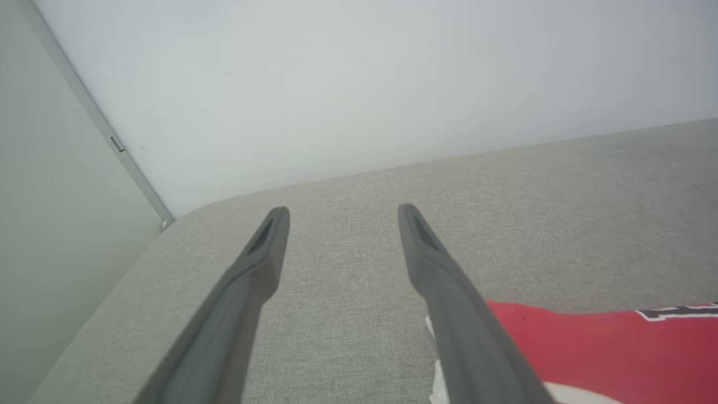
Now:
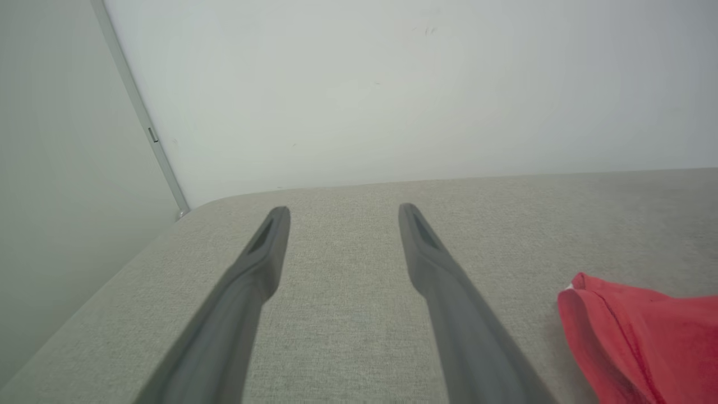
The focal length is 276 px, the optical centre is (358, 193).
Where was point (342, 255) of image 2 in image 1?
[340, 270]
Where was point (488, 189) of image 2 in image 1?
[492, 170]
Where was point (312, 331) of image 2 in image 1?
[315, 374]
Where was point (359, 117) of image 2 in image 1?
[341, 99]
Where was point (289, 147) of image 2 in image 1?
[269, 140]
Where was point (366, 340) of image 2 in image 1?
[378, 380]
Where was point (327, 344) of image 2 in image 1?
[335, 390]
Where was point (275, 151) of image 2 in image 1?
[254, 145]
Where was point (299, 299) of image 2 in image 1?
[297, 333]
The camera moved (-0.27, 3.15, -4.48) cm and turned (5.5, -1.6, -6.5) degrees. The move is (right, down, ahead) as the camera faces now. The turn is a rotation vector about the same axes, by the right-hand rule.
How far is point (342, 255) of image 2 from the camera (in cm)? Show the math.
Match in image 1: (340, 270)
Lens distortion: small
With the camera's turn undone = (340, 270) rotated by (-5.5, 1.6, 6.5) degrees = (337, 297)
Shift in y = 297 - 255 = 42 px
Pixels from centre = 297 - 193 = 104 px
Depth = (focal length * move down - pixels from centre * move ahead) / shift = (276 * 3.15 - 104 * (-4.48)) / 42 = (869.4 - (-465.92)) / 42 = 1335.32 / 42 = 31.8 cm
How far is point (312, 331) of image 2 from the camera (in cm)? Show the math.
Match in image 1: (315, 374)
Lens distortion: small
With the camera's turn undone = (315, 374) rotated by (-5.5, 1.6, 6.5) degrees = (297, 407)
Shift in y = 407 - 331 = 76 px
Pixels from centre = 407 - 193 = 214 px
Depth = (focal length * move down - pixels from centre * move ahead) / shift = (276 * 3.15 - 214 * (-4.48)) / 76 = (869.4 - (-958.72)) / 76 = 1828.12 / 76 = 24.1 cm
